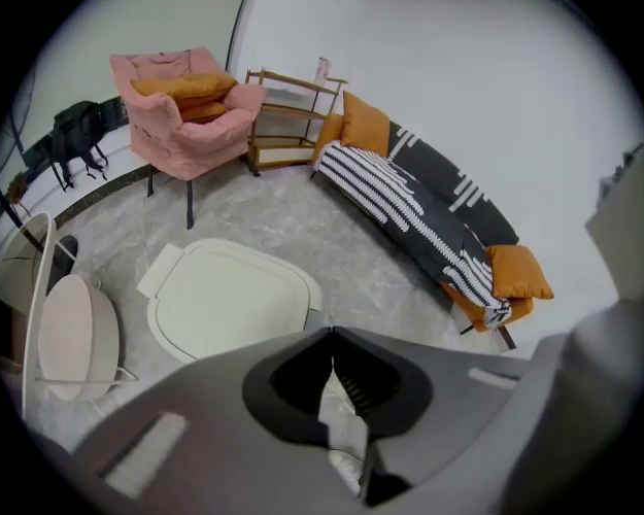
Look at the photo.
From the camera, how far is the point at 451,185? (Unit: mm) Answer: 903 millimetres.
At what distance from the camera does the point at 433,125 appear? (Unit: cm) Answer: 81.2 centimetres.
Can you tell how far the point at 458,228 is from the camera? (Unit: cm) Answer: 78.3 centimetres.
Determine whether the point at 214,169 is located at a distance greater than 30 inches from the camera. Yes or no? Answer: Yes.
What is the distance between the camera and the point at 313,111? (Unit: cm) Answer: 114.5 centimetres.
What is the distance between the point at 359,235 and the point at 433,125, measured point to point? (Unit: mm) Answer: 1105 millimetres.
